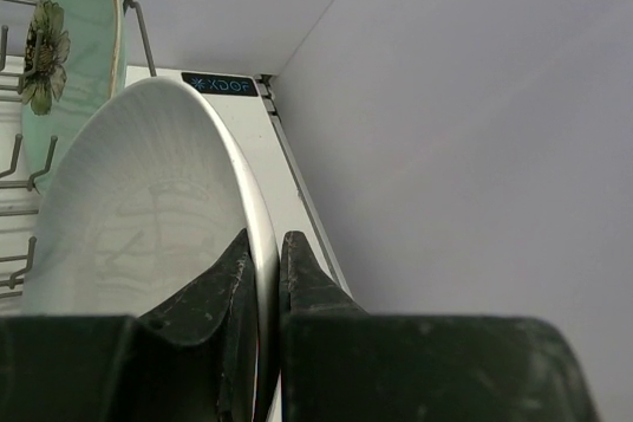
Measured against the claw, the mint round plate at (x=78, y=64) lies left.
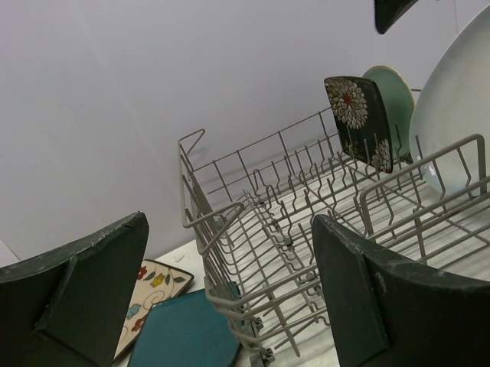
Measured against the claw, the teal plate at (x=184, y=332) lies left.
